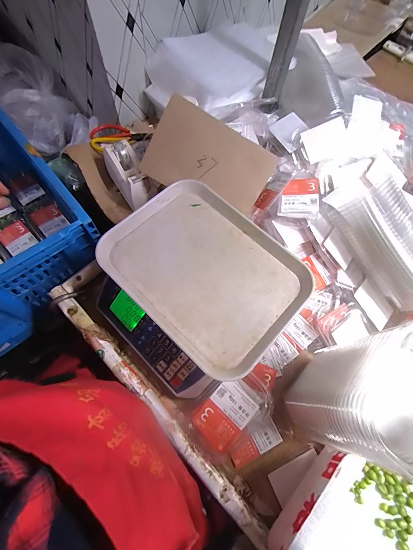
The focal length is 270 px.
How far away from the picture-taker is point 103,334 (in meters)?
0.442

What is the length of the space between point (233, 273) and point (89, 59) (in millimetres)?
521

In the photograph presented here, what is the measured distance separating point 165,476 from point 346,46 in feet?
3.807

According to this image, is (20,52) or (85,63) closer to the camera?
(85,63)

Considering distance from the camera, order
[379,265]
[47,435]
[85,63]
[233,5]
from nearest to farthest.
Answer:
[47,435]
[379,265]
[85,63]
[233,5]

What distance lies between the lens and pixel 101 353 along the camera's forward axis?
0.425 meters

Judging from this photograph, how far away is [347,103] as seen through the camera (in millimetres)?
520

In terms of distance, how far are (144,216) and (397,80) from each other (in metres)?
0.962

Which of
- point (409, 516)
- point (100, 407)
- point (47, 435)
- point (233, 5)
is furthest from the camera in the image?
point (233, 5)

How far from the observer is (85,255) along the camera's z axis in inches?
21.23

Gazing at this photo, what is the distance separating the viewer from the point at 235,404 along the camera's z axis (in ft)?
1.263

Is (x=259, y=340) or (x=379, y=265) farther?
(x=379, y=265)

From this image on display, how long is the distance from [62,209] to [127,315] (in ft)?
1.327

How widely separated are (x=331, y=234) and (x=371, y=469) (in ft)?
1.146

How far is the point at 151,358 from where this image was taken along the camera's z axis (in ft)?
1.344

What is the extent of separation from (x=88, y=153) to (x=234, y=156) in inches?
12.94

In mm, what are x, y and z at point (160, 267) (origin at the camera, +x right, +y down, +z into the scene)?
(-70, -12, 407)

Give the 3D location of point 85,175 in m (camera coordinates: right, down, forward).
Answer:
(-0.256, -0.211, 0.570)

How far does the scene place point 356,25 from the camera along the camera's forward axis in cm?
97.3

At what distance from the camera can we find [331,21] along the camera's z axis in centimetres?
91.4

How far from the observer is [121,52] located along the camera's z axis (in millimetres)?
515

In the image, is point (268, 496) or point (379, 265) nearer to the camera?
point (268, 496)

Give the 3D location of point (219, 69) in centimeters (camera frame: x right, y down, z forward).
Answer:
(2.7, -41.9, 54.8)
